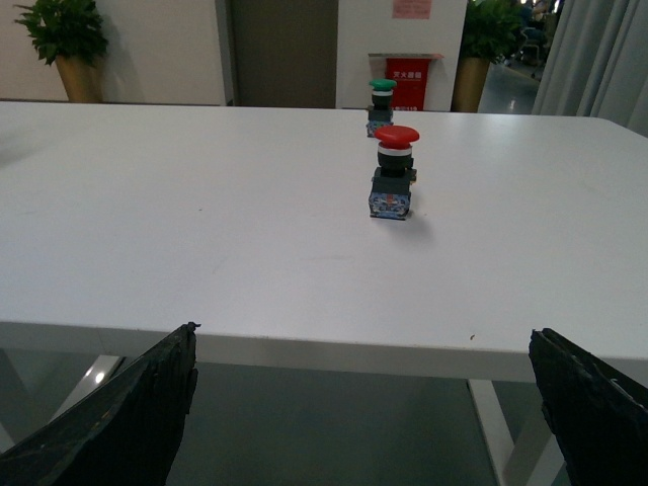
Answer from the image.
Give the pixel coordinates of the red-capped button.
(394,172)
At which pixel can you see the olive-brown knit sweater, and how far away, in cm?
I don't see an olive-brown knit sweater.
Give me the range from the camera to the spot at (159,257). Tell me briefly.
Depth: 31.8 cm.
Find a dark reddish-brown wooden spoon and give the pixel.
I can't find the dark reddish-brown wooden spoon in this picture.
